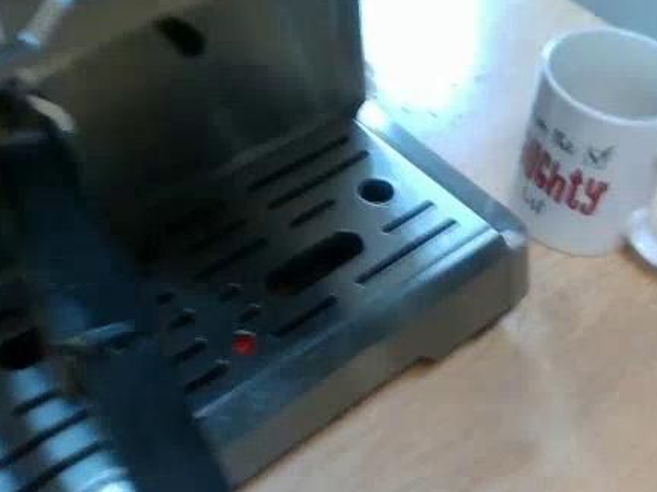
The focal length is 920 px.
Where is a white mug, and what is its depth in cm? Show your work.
Position in the image: (604, 173)
Edges: (611, 251), (647, 39)
Size in the image = √((647 − 611)² + (251 − 39)²) = 215 px
True size ≈ 11.3 cm
Distance = focal length × true size ÷ size in the image = 920 × 11.3 ÷ 215 = 48.4 cm
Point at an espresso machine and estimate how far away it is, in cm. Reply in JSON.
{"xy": [173, 247], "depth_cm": 41.5}
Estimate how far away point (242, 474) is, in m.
0.378
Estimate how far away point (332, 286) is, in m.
0.409
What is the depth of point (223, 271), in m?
0.409
